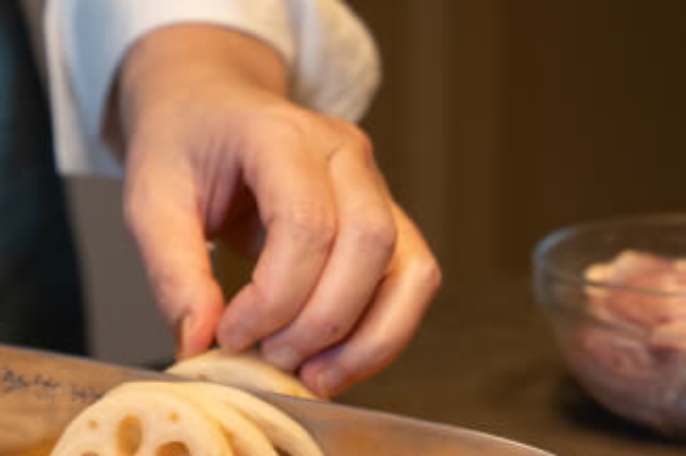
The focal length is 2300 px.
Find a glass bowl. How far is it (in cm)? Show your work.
Position in the image: (621, 314)
Endpoints: (594, 221), (655, 429)
Size in the image = √((655 - 594)² + (429 - 221)²) = 217 px
Actual size ≈ 7.1 cm
Distance = focal length × actual size / size in the image = 2300 × 7.1 / 217 = 75.3 cm
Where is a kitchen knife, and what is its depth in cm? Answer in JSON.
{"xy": [348, 433], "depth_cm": 67.3}
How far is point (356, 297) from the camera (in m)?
0.708
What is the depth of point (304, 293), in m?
0.706
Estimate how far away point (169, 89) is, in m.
0.797
